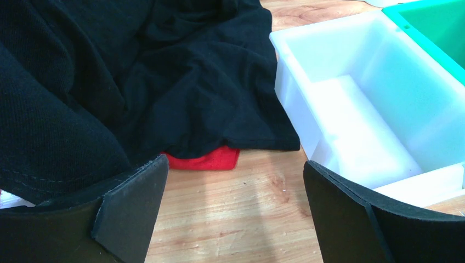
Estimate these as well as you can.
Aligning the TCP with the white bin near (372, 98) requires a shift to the right.
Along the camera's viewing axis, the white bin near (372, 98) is two hundred seventy millimetres out.
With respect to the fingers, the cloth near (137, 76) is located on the left.
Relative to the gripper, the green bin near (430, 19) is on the right.
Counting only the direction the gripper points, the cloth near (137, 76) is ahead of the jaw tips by one hundred forty millimetres.
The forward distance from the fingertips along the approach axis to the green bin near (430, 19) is one hundred seventy millimetres.
